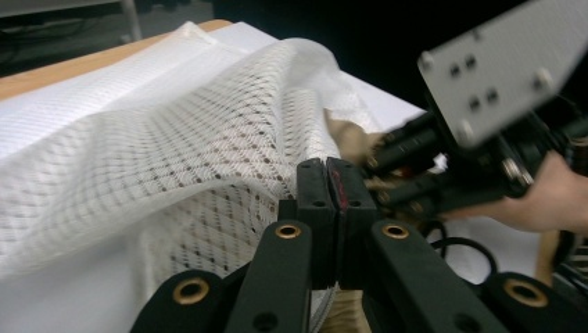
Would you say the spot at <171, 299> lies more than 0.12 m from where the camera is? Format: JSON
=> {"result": false}
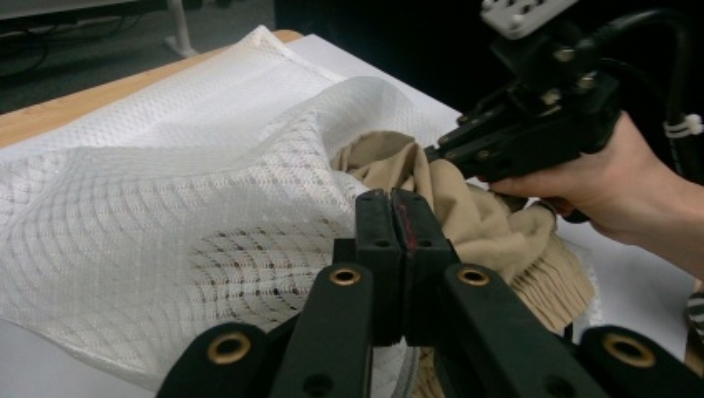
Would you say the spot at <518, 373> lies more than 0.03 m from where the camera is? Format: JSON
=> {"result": true}
